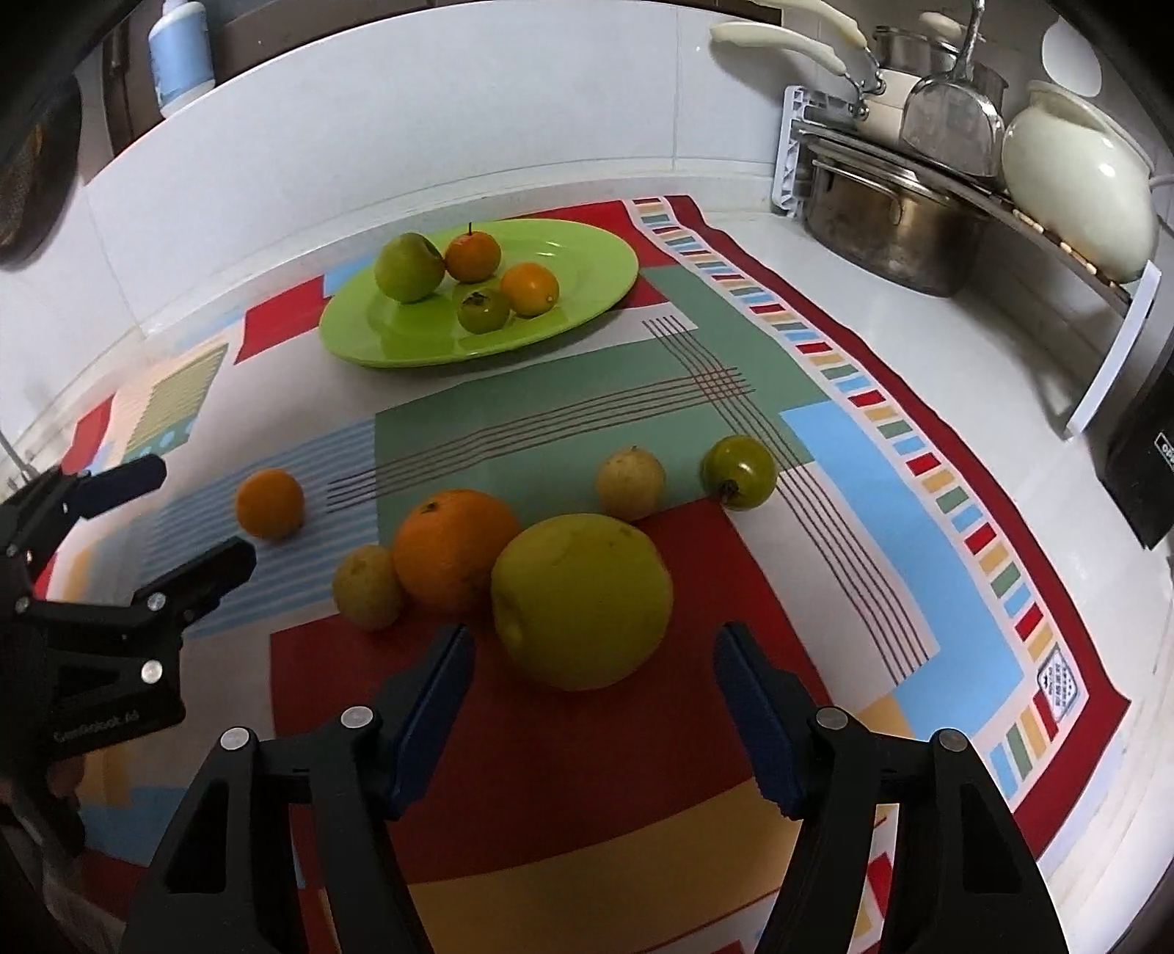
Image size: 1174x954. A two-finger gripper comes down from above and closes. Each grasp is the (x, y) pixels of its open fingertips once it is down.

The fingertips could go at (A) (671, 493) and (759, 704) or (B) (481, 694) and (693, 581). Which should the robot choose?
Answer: B

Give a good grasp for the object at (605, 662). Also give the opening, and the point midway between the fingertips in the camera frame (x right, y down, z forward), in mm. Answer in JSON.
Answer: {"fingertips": [[467, 637], [698, 605]], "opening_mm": 70, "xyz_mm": [-3, 35, 130]}

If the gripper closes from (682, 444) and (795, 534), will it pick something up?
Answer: Yes

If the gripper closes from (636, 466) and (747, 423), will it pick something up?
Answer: No

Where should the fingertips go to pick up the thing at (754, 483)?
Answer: [[674, 467], [795, 510]]

